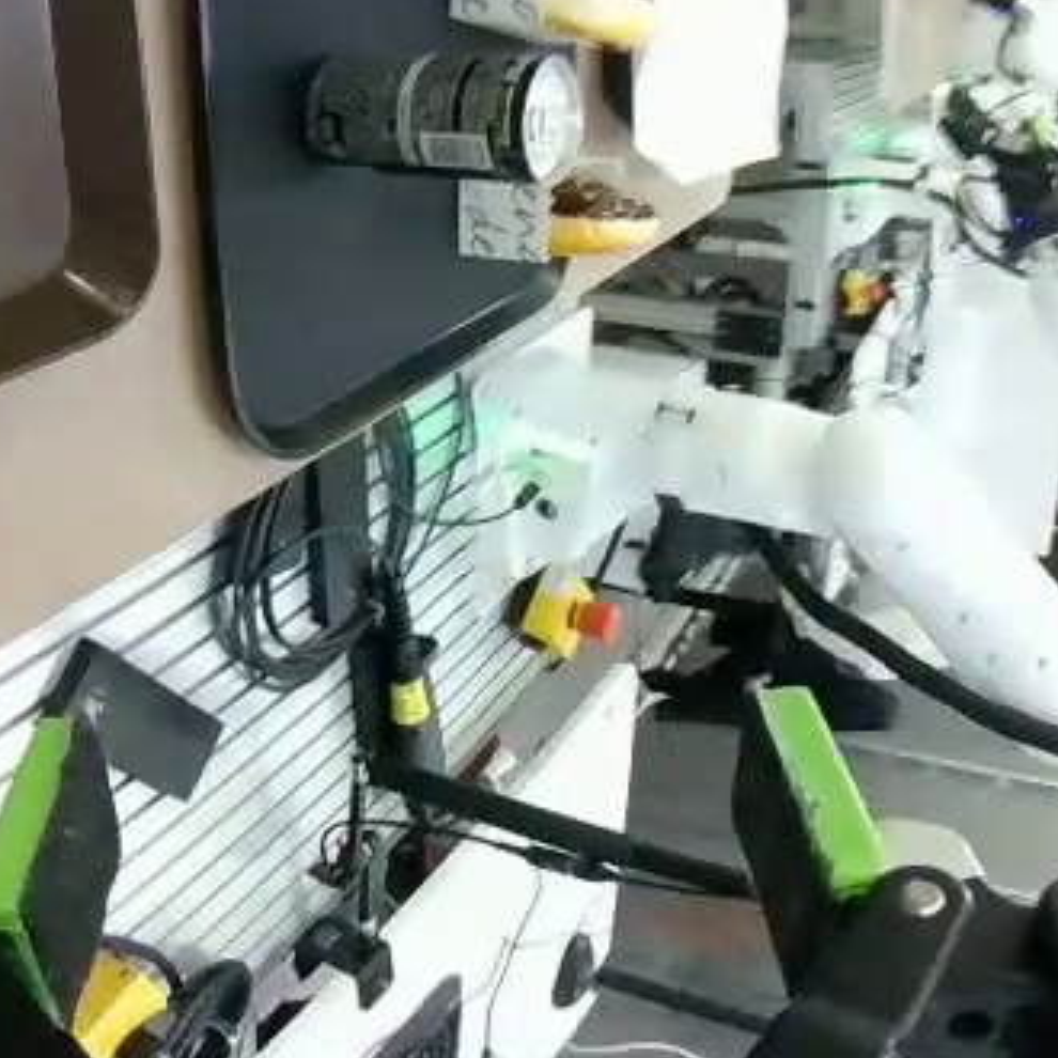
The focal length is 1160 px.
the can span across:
5.1 cm.
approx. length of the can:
11.9 cm.
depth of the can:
46.0 cm.
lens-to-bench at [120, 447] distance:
44.3 cm.
